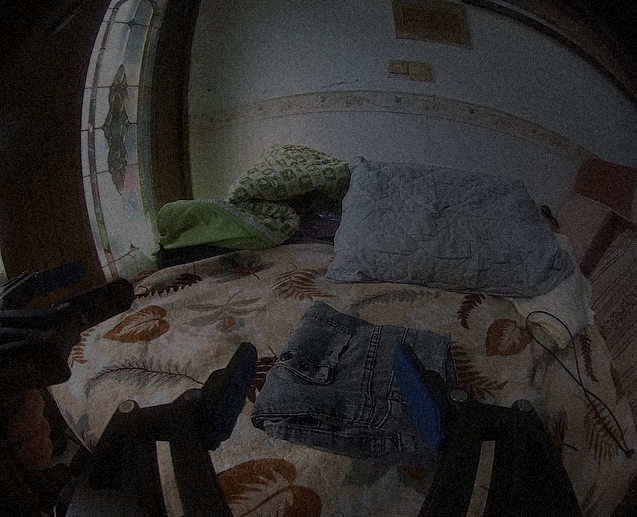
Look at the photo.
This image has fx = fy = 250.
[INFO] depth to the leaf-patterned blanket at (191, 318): 43.1 centimetres
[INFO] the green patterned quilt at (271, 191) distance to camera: 65.7 centimetres
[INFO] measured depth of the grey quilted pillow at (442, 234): 50.2 centimetres
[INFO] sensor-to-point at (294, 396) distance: 21.3 centimetres
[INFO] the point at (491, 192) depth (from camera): 52.4 centimetres
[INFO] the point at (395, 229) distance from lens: 54.2 centimetres
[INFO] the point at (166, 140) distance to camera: 82.9 centimetres
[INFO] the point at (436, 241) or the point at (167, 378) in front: The point at (167, 378)
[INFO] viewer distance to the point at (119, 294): 9.7 centimetres
